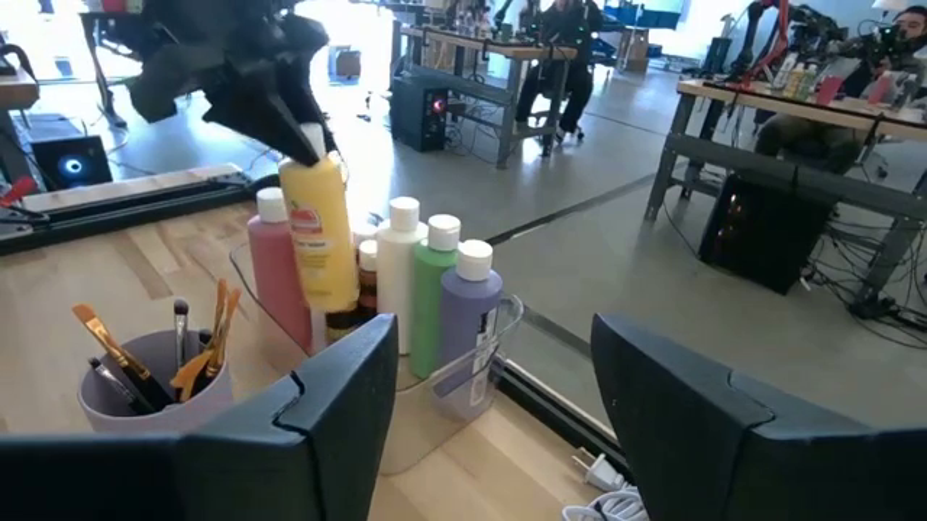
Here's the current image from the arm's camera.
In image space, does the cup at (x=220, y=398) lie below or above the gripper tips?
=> below
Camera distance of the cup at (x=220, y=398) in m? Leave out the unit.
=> 0.286
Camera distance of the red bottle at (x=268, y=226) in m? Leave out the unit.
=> 0.420
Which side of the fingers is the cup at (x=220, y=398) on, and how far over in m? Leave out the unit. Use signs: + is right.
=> -0.158
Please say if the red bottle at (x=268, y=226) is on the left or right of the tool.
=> left
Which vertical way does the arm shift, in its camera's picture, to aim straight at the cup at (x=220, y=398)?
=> down
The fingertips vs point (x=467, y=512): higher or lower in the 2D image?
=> higher
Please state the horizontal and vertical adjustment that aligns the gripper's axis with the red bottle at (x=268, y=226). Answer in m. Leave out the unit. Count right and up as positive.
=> (-0.183, -0.065)
